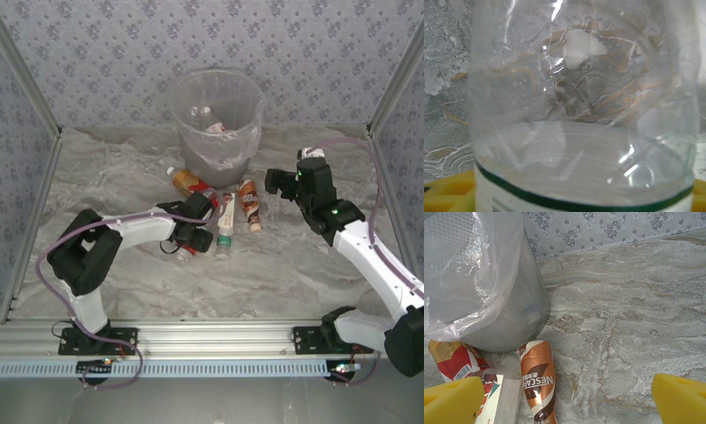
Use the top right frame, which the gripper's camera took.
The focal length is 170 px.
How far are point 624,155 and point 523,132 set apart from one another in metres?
0.054

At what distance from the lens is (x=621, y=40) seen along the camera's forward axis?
8.5 centimetres

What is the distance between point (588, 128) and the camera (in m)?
0.090

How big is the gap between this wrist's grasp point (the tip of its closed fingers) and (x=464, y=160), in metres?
0.058

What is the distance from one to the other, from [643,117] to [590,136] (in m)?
0.029

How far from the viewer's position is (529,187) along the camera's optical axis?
8.3 cm

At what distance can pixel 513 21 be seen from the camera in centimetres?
8.5

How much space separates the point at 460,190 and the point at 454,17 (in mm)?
80

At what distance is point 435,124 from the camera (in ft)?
0.301

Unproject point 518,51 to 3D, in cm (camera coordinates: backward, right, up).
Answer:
(-8.6, -2.4, 2.8)

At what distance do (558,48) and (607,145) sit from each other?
0.182ft

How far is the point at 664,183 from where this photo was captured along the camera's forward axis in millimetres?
68

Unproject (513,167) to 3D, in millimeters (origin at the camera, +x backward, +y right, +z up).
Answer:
(-86, -27, -31)

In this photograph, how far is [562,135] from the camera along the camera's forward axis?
90 mm

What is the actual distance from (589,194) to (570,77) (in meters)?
0.058

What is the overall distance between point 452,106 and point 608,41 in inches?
3.45

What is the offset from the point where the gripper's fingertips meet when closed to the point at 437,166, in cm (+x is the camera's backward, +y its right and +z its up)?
(-0.2, -7.3, 0.2)

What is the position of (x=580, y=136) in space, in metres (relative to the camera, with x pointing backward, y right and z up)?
(-0.090, 0.007, -0.016)

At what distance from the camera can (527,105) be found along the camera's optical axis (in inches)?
3.53

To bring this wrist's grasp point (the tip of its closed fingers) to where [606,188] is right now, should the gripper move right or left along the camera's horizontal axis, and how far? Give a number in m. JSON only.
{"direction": "right", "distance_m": 0.018}

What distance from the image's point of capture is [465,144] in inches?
3.65
